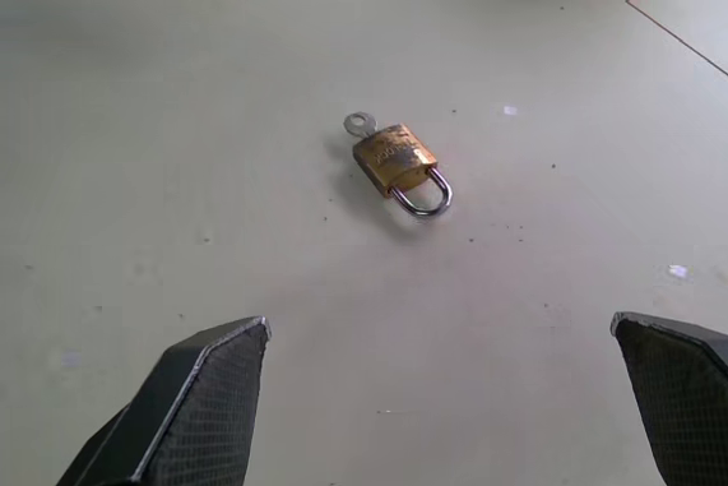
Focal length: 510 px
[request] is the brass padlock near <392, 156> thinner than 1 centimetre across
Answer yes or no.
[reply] no
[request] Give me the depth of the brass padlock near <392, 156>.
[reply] approximately 0.195 metres
